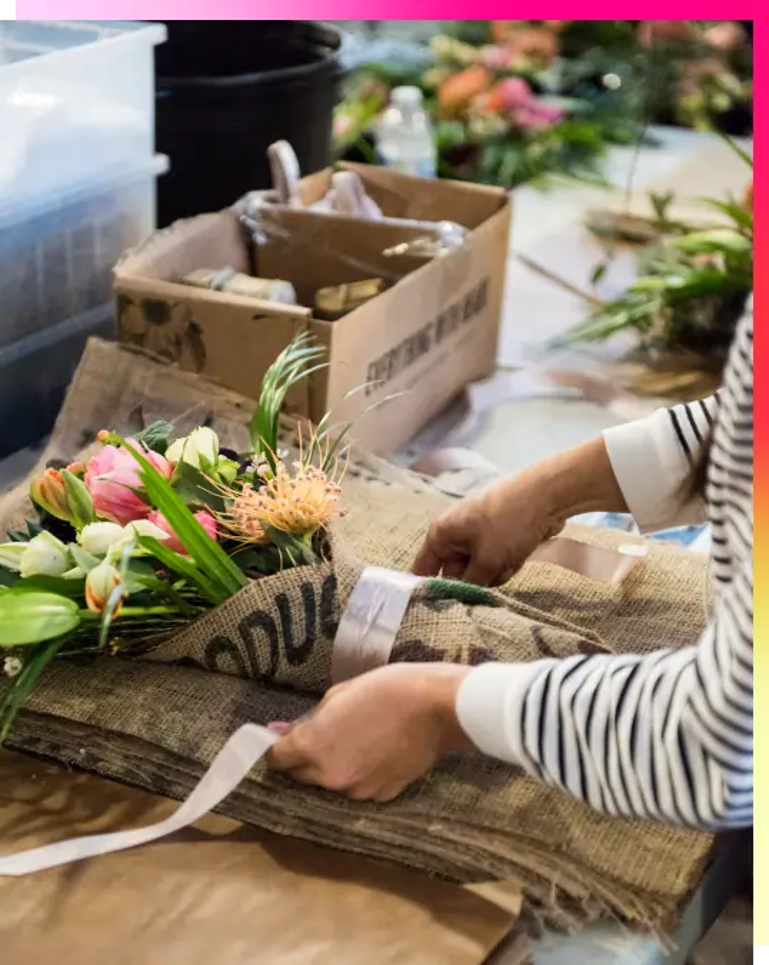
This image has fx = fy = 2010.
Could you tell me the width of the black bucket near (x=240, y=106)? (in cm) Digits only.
29
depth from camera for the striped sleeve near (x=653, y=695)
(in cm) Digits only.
138
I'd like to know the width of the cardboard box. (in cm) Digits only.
26
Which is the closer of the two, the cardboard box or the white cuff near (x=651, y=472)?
white cuff
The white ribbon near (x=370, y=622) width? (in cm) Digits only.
4
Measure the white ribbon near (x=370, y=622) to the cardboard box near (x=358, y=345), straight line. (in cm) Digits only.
49
